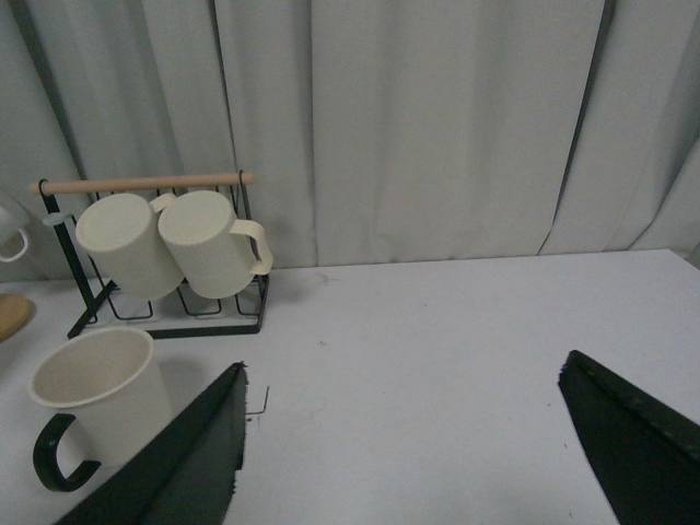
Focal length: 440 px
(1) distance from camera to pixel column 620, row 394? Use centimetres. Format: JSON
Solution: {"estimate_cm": 8.0}
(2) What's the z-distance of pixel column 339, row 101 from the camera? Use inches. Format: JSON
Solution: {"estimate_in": 19.6}
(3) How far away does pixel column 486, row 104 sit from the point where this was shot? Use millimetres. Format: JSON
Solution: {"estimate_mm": 515}
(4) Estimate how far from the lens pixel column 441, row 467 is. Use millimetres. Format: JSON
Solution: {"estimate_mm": 361}
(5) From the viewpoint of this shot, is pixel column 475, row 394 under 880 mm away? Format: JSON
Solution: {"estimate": true}
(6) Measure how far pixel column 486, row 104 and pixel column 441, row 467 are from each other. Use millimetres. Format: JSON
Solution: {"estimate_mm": 401}
